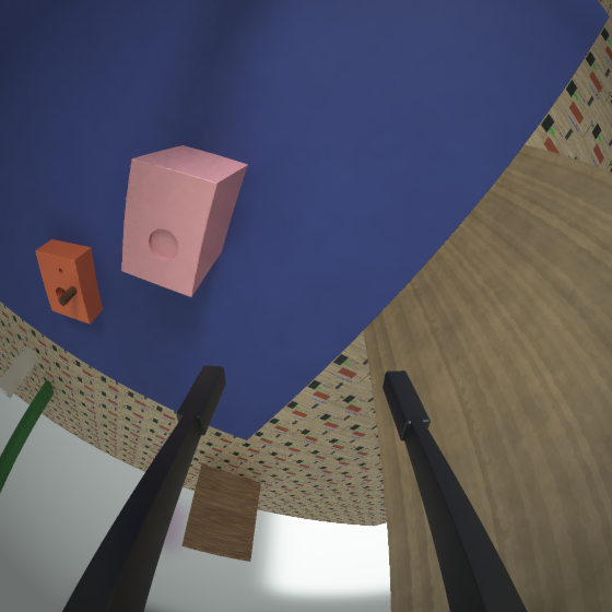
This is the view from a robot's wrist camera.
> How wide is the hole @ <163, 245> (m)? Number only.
0.02
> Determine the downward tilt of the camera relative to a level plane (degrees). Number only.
54
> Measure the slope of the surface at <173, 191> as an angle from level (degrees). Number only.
0
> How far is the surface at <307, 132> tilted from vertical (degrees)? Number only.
90
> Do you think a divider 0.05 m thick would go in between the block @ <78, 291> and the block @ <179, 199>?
yes
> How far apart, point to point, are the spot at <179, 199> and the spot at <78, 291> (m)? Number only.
0.20
